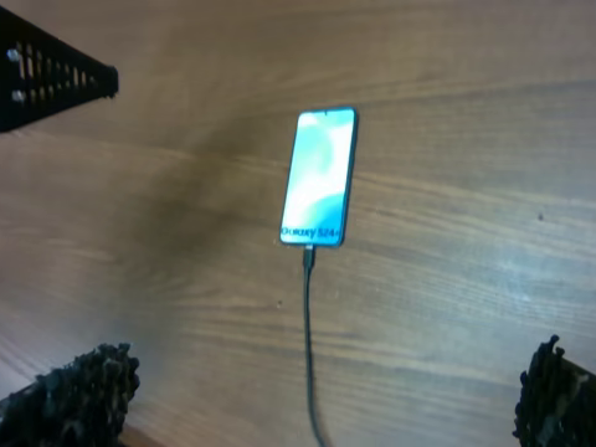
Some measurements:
Between the point at (152,231) and the point at (25,409), the lens is nearest to the point at (25,409).
The segment joining the point at (164,198) and the point at (25,409) has a length of 52.3cm.
The point at (164,198) lies at roughly 56.7cm from the camera.
The camera sees the point at (457,188) at a depth of 37.8cm.
Along the camera's viewing axis, the point at (525,329) is 32.2cm out.
